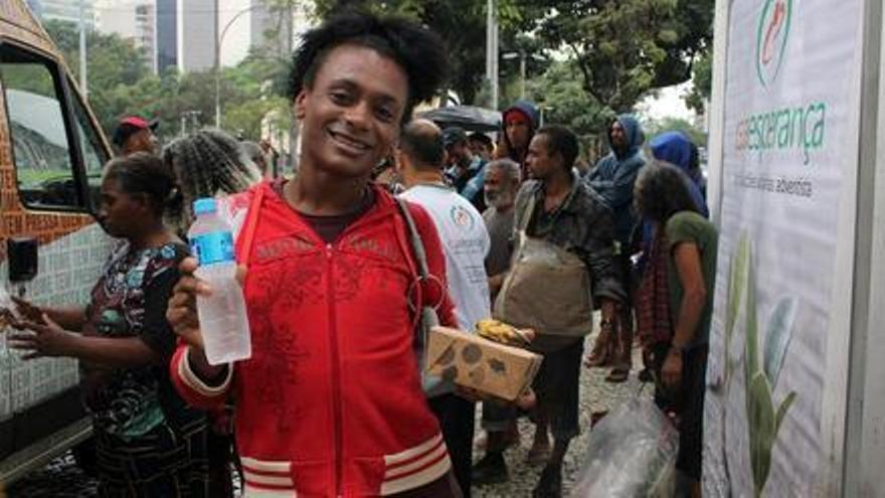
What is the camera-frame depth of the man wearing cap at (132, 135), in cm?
674.2
